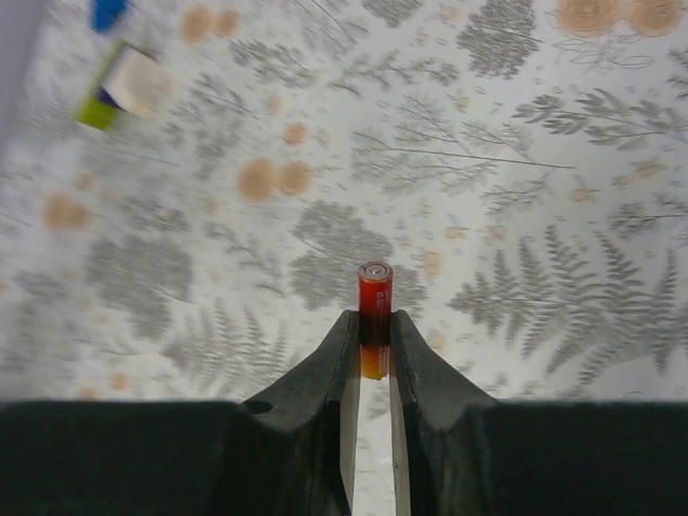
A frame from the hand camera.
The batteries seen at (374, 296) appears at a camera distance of 13.5 centimeters.
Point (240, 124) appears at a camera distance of 43.2 centimeters.
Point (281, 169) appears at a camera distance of 40.8 centimeters.
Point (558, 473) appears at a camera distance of 2.9 centimeters.
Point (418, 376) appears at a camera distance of 8.8 centimeters.
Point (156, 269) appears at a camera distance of 46.7 centimeters.
